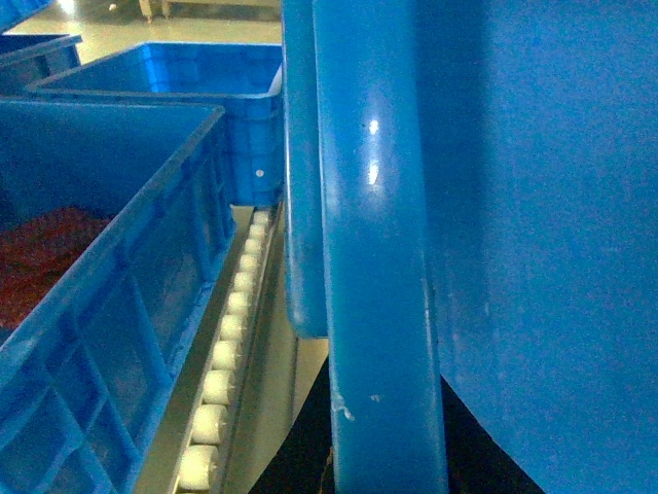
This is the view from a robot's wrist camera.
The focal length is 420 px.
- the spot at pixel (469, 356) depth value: 216 millimetres
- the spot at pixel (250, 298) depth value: 475 millimetres
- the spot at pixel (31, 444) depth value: 204 millimetres
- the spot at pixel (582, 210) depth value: 223 millimetres
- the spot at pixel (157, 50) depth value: 853 millimetres
